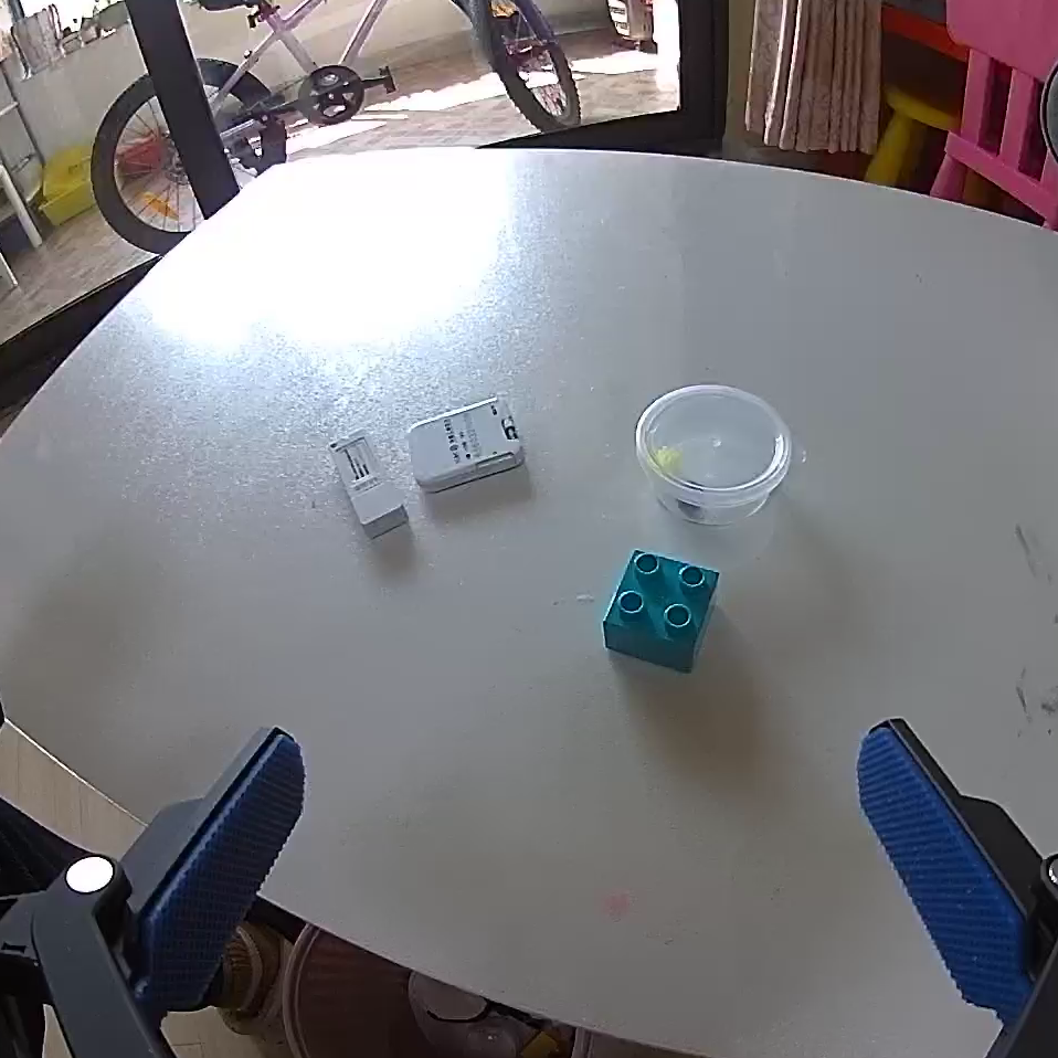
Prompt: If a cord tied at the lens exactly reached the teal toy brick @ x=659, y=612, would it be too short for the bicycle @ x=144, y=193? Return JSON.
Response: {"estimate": "yes"}

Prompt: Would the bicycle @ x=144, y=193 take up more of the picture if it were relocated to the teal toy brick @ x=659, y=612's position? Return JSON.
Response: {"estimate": "yes"}

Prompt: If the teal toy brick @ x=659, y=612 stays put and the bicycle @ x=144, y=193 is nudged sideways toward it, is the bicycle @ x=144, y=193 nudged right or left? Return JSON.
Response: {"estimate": "right"}

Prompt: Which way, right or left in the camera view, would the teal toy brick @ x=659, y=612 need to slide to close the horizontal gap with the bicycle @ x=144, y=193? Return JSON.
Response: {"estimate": "left"}

